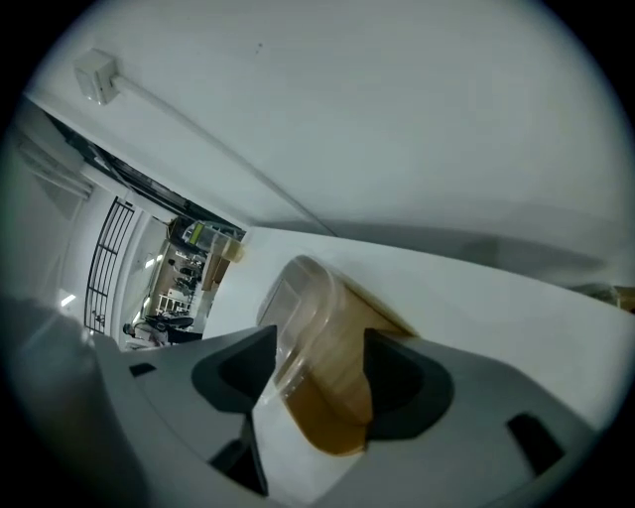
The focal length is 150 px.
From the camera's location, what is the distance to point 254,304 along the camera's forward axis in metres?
0.312

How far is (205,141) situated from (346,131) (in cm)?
23.7

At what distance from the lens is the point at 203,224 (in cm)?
37.1

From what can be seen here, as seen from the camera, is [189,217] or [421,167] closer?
[421,167]

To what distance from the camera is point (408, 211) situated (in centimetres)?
20.8

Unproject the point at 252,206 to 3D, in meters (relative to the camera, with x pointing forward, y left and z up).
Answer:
(0.393, 0.182, 0.130)

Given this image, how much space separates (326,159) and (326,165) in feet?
0.033

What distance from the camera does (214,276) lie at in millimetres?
634

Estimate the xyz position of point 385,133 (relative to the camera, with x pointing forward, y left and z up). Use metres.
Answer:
(0.116, -0.067, 0.118)

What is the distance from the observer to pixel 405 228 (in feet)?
0.829

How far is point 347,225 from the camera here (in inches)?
12.73

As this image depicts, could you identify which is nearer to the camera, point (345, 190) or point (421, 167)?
point (421, 167)

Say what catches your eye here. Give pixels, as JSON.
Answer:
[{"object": "brown container", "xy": [332, 326]}]

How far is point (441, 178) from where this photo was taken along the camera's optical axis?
132 mm

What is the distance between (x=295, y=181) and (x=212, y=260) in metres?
0.624

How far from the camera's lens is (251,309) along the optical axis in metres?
0.313

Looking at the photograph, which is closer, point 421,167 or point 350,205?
point 421,167

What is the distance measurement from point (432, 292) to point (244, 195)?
417mm
